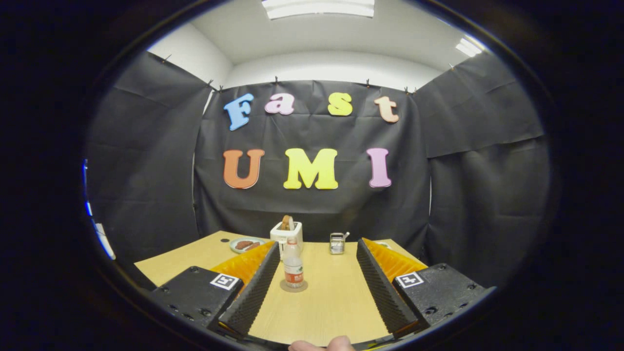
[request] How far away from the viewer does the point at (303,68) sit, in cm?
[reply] The distance between the lens and the point at (303,68) is 129.5 cm.
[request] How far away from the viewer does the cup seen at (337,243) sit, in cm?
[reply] The distance between the lens and the cup seen at (337,243) is 74.8 cm.
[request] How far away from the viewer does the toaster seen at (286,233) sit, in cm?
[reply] The distance between the lens and the toaster seen at (286,233) is 65.7 cm.
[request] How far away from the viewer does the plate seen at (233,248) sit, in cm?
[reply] The distance between the lens and the plate seen at (233,248) is 68.5 cm.
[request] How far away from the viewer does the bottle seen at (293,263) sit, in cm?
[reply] The distance between the lens and the bottle seen at (293,263) is 42.9 cm.
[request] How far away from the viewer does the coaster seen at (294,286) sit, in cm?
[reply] The distance between the lens and the coaster seen at (294,286) is 43.4 cm.
